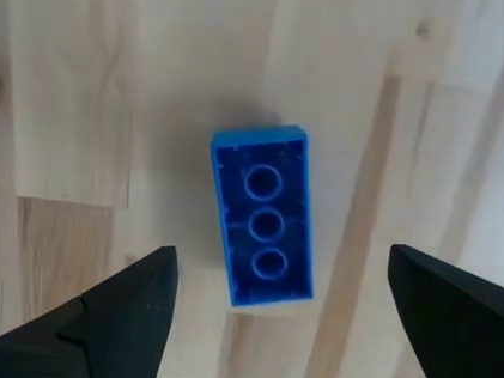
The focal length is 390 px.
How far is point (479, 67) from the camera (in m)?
0.144
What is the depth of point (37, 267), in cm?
16.4
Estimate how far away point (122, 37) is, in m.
0.135
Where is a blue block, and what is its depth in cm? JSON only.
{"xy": [257, 156], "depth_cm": 13.2}
